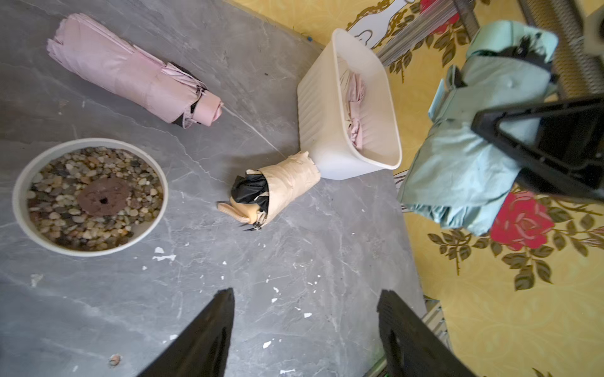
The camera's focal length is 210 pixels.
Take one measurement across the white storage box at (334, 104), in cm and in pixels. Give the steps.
Physical size ≈ 19.7 cm
Opposite edges: (298, 112), (390, 94)
Apparent size = √((390 - 298)² + (112 - 94)²) = 94 px
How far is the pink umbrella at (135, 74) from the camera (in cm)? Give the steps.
Physical size ≈ 5.8 cm
Opposite edges: (123, 97), (148, 53)
Apparent size = √((148 - 123)² + (97 - 53)²) = 51 px
Distance = focal length · physical size / apparent size = 210 · 5.8 / 51 = 23.9 cm
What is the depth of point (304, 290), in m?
0.364
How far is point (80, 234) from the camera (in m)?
0.168
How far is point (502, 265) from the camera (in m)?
0.511
